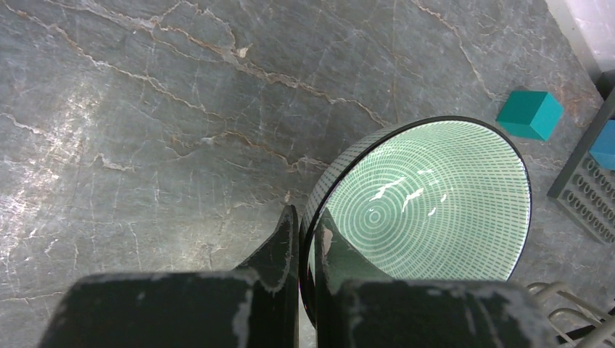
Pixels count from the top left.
Query: Which one is closer up, the surface at column 477, row 139 or the surface at column 343, row 50?
Result: the surface at column 477, row 139
Query: Which one is closer up, the surface at column 117, row 134 or the surface at column 526, row 156?
Result: the surface at column 117, row 134
Query: Which one is closer up, the surface at column 224, row 217 or the surface at column 527, row 179?
Result: the surface at column 527, row 179
Query: For this image, determine the depth of the surface at column 278, row 160.
Result: approx. 6.7 inches
Query: How far apart, point to point, are the surface at column 278, row 160 and the surface at column 343, row 50?
Result: approx. 2.7 inches
Query: Length of the straight line joining the surface at column 117, row 134 and the surface at column 477, row 139?
Result: approx. 6.3 inches
